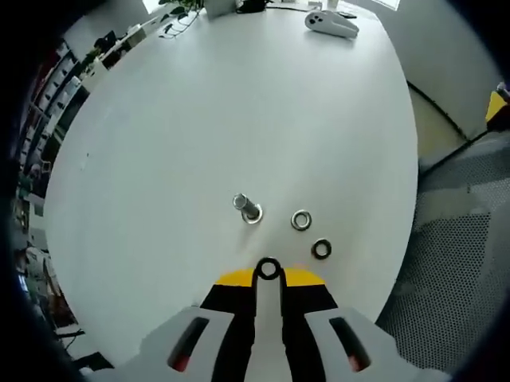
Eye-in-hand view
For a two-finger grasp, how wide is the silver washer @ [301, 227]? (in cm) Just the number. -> 1.9
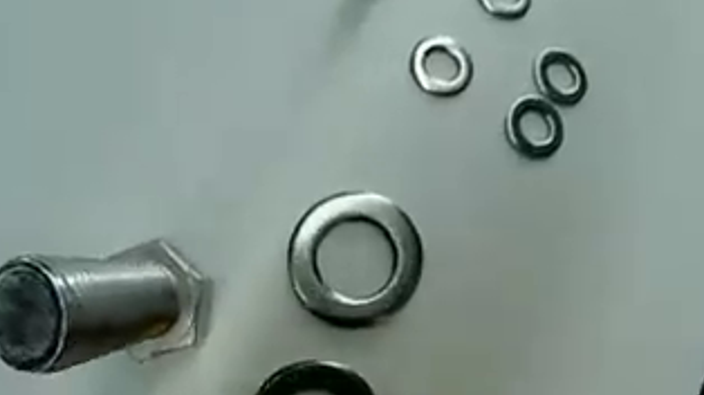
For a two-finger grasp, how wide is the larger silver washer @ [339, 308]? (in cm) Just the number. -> 3.7
